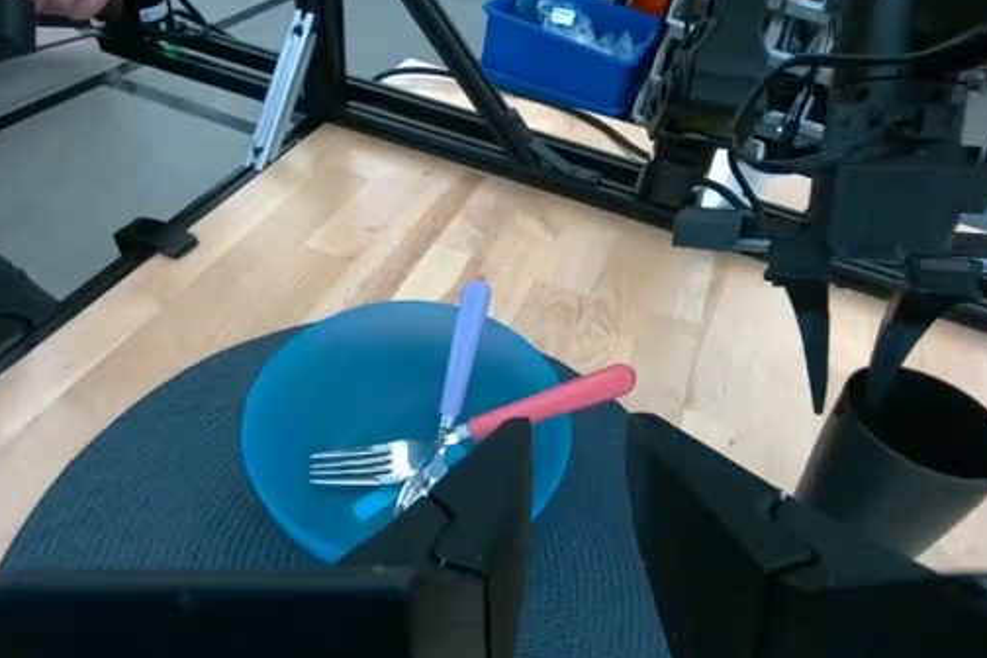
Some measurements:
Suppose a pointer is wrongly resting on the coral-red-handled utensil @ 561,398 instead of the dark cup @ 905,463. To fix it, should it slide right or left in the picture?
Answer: Right
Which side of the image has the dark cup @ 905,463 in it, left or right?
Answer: Right
